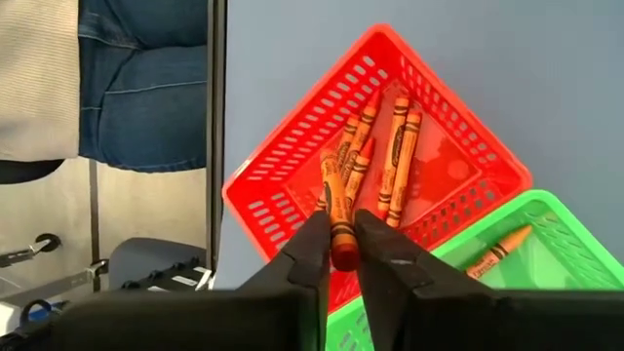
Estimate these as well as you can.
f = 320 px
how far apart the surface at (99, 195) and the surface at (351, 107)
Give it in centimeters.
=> approx 165.6 centimeters
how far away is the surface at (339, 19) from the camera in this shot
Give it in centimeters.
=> Roughly 23.5 centimeters.
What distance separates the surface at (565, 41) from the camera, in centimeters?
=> 17.7 centimeters.
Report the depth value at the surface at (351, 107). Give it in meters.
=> Approximately 0.224 meters.
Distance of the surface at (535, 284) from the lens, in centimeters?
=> About 19.0 centimeters.
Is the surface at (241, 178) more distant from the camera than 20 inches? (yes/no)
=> no
